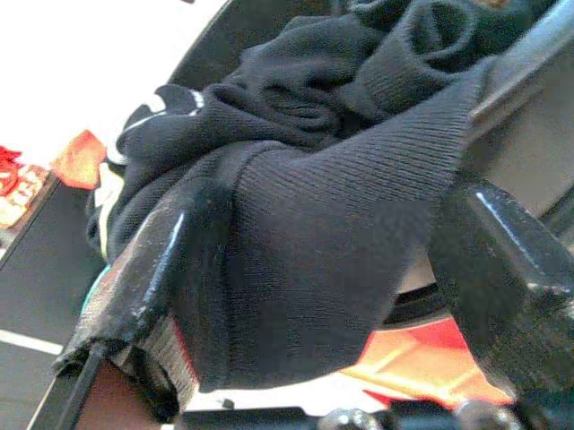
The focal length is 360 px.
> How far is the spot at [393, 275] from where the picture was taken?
About 9.1 cm
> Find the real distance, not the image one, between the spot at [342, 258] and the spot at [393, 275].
About 1.3 cm
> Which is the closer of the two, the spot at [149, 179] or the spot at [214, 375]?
The spot at [214, 375]
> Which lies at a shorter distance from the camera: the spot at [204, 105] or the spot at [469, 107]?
The spot at [469, 107]
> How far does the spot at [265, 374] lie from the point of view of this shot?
About 10.6 cm
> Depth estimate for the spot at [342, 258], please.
About 9.3 cm
